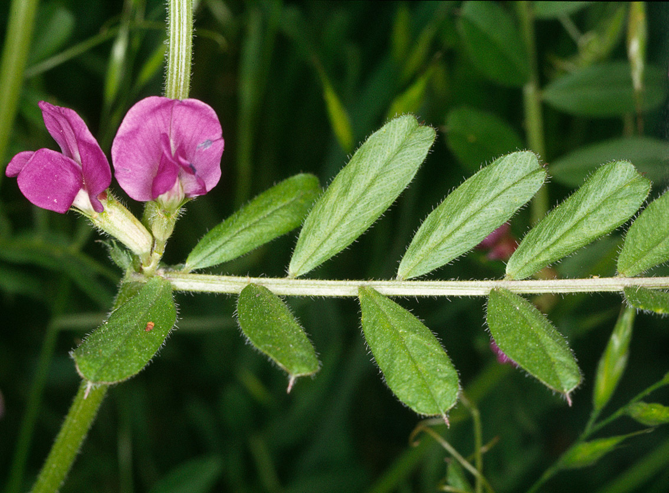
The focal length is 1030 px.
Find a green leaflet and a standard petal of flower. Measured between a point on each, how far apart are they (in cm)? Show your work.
Green leaflet: pixel (362, 191), depth ≈ 11.4 cm
Standard petal of flower: pixel (79, 148), depth ≈ 10.1 cm
Difference in the image plane ≈ 2.8 cm
Depth difference = 11.4 - 10.1 = 1.3 cm
Distance = √(difference in the image plane² + depth difference²) = √(2.8² + 1.3²) = 3.1 cm
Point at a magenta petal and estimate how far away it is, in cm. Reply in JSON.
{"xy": [141, 146], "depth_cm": 10.1}
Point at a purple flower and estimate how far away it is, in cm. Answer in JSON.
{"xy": [168, 150], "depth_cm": 10.0}
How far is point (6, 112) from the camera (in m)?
0.147
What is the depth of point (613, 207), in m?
0.109
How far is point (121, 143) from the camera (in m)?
0.100
